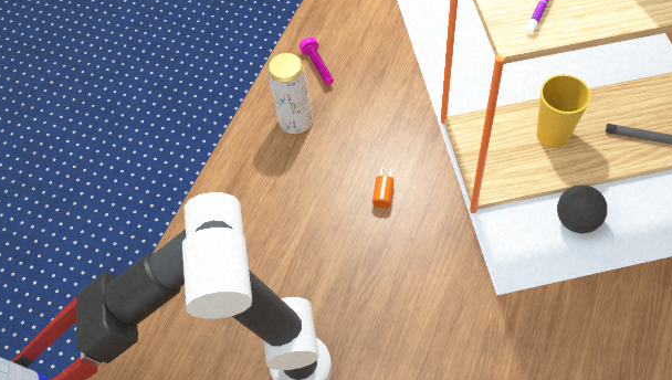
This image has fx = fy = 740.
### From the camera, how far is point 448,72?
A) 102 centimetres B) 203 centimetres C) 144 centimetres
A

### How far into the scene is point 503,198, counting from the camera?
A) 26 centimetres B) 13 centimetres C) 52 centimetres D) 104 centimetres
D

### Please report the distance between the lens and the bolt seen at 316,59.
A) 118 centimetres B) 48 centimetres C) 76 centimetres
A

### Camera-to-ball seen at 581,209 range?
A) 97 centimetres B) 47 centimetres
A

